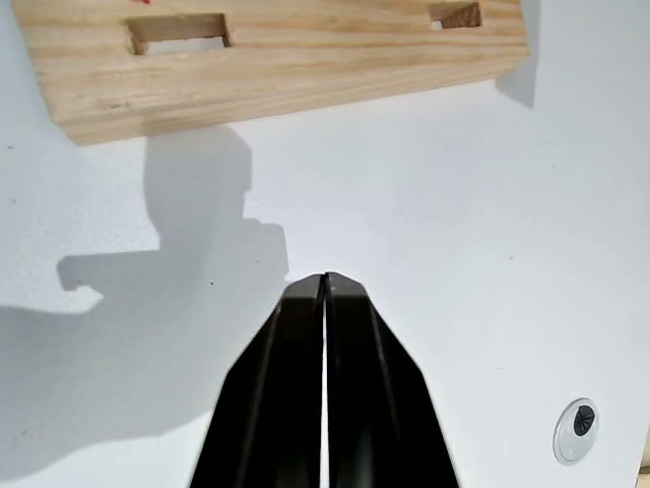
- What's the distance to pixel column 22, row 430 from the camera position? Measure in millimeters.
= 126
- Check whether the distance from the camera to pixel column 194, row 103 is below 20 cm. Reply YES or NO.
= YES.
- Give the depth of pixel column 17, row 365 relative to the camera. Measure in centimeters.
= 12.4
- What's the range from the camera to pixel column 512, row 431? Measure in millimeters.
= 228
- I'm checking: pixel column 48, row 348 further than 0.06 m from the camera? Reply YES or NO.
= YES.
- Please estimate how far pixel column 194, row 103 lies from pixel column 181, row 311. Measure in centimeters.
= 9.0
